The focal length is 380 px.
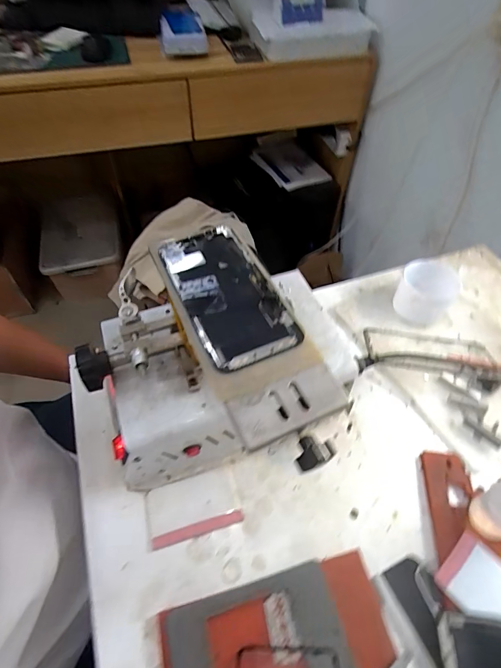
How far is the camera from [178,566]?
0.315 meters

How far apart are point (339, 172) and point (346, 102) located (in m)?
0.246

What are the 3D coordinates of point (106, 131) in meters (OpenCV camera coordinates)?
(-0.350, -0.492, 0.915)

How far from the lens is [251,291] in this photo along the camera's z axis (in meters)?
0.297

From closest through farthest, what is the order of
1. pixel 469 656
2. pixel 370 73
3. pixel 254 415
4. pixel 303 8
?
pixel 254 415 < pixel 469 656 < pixel 303 8 < pixel 370 73

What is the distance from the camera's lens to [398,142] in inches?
40.05

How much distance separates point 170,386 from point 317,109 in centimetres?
96.9

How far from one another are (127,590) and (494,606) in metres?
0.288

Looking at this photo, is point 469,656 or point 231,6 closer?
point 469,656

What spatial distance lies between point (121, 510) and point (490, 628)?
30.9cm

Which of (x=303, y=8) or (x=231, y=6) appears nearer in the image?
(x=303, y=8)

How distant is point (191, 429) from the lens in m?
0.311

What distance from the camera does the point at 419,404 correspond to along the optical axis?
0.399 metres

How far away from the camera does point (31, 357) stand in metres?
0.544

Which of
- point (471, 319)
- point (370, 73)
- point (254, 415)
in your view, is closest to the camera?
point (254, 415)

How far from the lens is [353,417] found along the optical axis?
398 mm

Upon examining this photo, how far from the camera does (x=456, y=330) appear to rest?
457 millimetres

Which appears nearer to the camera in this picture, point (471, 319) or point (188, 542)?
point (188, 542)

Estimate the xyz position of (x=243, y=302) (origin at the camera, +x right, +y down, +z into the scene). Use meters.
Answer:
(-0.005, -0.024, 0.291)

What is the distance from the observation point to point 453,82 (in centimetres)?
73.9

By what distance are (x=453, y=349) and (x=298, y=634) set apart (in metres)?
0.331

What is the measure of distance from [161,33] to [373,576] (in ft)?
4.245

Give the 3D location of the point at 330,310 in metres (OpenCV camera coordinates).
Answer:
(0.102, -0.030, 0.479)
